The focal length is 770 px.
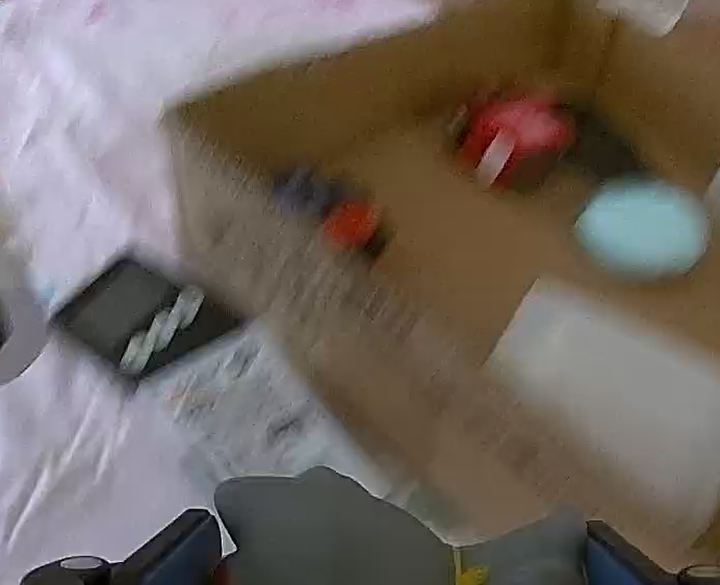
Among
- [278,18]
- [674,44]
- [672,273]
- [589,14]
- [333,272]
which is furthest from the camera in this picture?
[278,18]

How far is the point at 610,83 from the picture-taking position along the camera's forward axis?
399 mm

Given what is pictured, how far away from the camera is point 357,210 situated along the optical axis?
0.29 metres

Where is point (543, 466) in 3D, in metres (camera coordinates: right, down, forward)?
(0.047, 0.045, 0.193)

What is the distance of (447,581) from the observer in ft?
0.39

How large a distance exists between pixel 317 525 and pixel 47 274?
0.24m

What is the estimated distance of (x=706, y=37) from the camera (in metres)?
0.51

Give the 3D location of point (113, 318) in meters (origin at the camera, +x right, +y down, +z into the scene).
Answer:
(-0.097, 0.009, 0.297)

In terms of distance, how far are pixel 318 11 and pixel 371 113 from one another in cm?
16.0

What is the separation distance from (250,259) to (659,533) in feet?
0.54

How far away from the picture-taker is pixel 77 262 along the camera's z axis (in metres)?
0.33

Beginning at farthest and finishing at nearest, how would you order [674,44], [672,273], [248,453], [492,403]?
[674,44], [672,273], [248,453], [492,403]

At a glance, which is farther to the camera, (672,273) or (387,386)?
(672,273)

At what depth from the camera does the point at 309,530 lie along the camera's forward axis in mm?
120

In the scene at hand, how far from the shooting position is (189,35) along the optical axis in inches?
17.75

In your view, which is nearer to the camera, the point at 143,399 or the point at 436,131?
the point at 143,399

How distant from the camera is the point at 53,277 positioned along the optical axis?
0.32 meters

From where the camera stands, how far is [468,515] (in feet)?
0.78

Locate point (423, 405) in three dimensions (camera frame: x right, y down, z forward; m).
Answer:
(0.019, 0.033, 0.226)

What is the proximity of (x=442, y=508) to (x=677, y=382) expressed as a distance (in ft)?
0.28

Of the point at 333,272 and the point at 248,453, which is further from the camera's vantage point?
the point at 248,453

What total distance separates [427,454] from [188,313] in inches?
4.49

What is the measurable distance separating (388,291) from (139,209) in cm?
17.4
